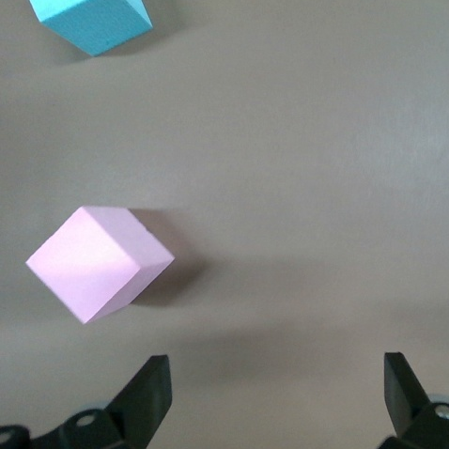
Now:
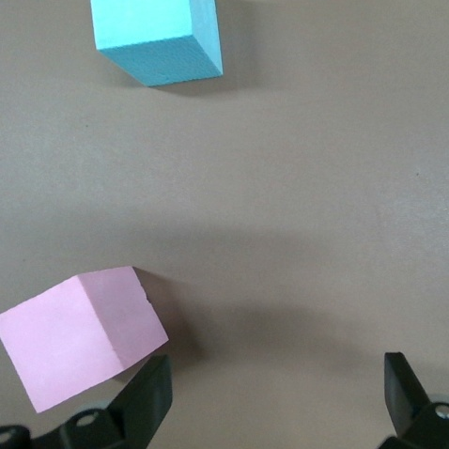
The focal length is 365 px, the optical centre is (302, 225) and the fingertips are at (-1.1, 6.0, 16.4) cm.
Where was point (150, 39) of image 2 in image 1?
[81, 0]
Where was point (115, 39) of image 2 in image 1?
[52, 7]
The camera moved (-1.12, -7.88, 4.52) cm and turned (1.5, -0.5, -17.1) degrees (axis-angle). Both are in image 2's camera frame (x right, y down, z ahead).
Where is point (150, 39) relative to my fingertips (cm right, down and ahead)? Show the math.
In image 1: (81, 0)
Lens distortion: small
With the camera's turn undone = (81, 0) rotated by (-1.5, 0.5, 17.1) degrees = (162, -39)
Disparity in y = -39 - 39 = -78 px
Pixels from centre = -39 - 225 = -264 px
Depth = (focal length × move down - pixels from centre × move ahead) / disparity = (365 × (-7.88) - (-264) × 4.52) / (-78) = (-2876.2 - (-1193.28)) / (-78) = -1682.92 / (-78) = 21.6 cm
Right of the camera ≈ -9.2 cm
Down from the camera ≈ -11.1 cm
Offset = (right, down, depth) - fingertips = (-9.2, -11.1, 21.6) - (-1.1, 6.0, 16.4) = (-8.1, -17.1, 5.2) cm
Would the fingertips close on that exact spot? no
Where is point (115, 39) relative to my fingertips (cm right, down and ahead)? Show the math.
In image 1: (52, 7)
Lens distortion: small
With the camera's turn undone = (52, 7) rotated by (-1.5, 0.5, 17.1) degrees = (133, -41)
Disparity in y = -41 - 39 = -80 px
Pixels from centre = -41 - 225 = -266 px
Depth = (focal length × move down - pixels from centre × move ahead) / disparity = (365 × (-7.88) - (-266) × 4.52) / (-80) = (-2876.2 - (-1202.32)) / (-80) = -1673.88 / (-80) = 20.9 cm
Right of the camera ≈ -10.9 cm
Down from the camera ≈ -10.8 cm
Offset = (right, down, depth) - fingertips = (-10.9, -10.8, 20.9) - (-1.1, 6.0, 16.4) = (-9.8, -16.8, 4.5) cm
Would the fingertips close on that exact spot? no
